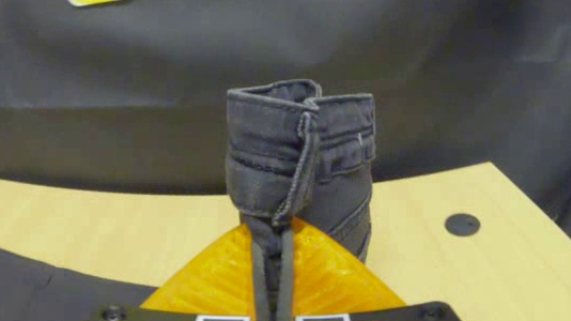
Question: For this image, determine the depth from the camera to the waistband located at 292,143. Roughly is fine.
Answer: 12 cm

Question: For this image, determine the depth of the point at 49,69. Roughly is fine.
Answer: 48 cm

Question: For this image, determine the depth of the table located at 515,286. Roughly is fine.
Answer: 36 cm

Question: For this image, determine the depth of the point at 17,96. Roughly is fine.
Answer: 51 cm

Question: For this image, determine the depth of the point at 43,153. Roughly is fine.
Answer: 59 cm

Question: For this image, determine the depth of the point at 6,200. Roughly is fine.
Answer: 55 cm

